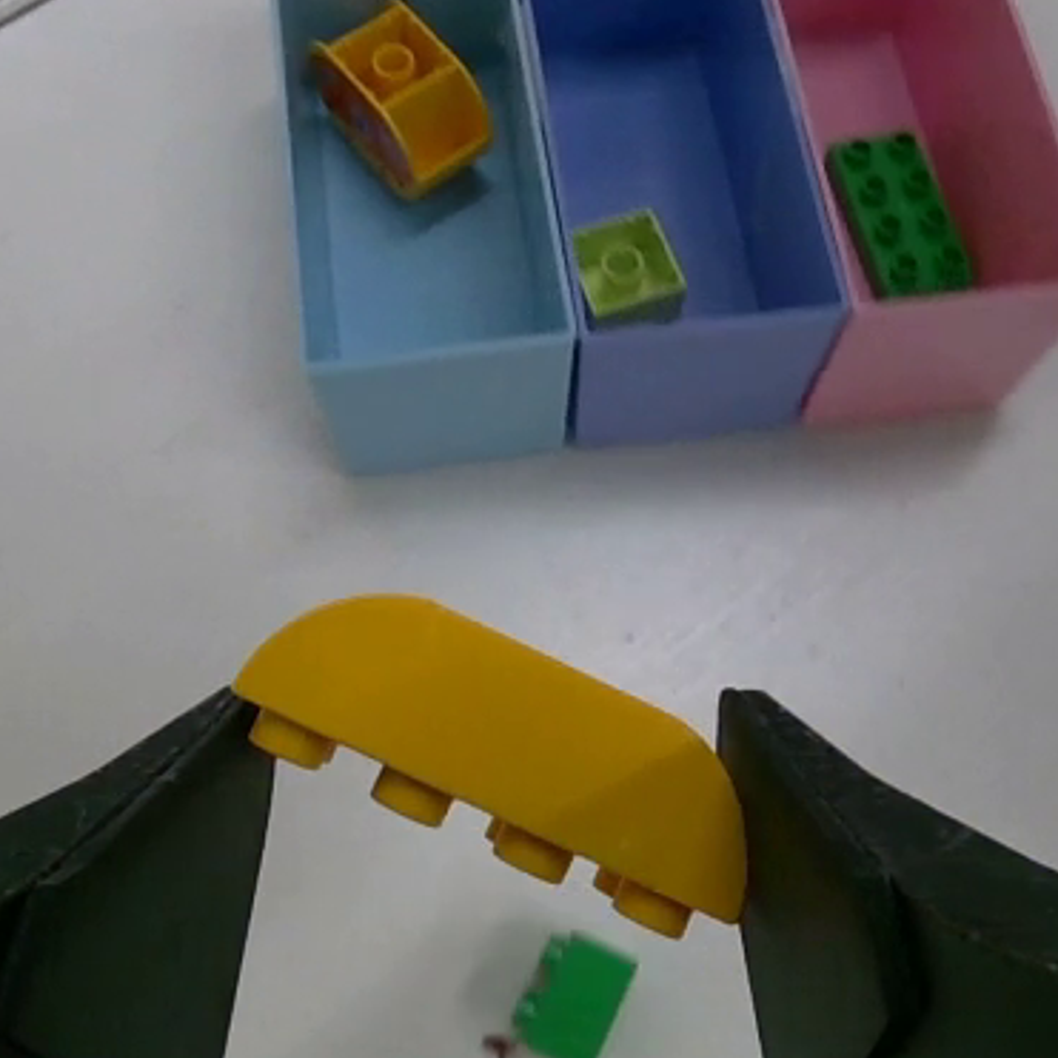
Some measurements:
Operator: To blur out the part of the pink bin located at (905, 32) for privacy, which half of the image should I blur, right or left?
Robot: right
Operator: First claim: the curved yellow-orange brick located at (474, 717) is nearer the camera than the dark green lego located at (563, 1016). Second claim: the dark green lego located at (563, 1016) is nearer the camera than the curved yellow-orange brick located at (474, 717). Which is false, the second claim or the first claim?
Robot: the second claim
